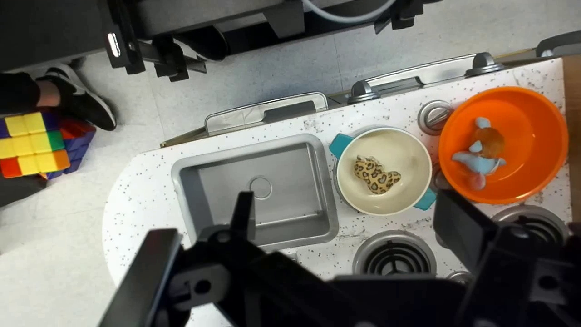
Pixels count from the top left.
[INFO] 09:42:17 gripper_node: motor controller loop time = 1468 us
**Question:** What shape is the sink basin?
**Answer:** The sink basin is a rectangle with rounded corners.

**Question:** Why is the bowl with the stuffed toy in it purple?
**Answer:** The bowl holding the stuffed toy is actually orange, not purple.

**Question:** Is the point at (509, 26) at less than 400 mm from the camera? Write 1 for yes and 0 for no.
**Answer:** 0

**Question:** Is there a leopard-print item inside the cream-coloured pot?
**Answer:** Yes, there is.

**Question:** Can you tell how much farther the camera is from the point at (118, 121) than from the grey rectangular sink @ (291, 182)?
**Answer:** around 514 mm

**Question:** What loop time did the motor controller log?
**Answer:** 1468 us

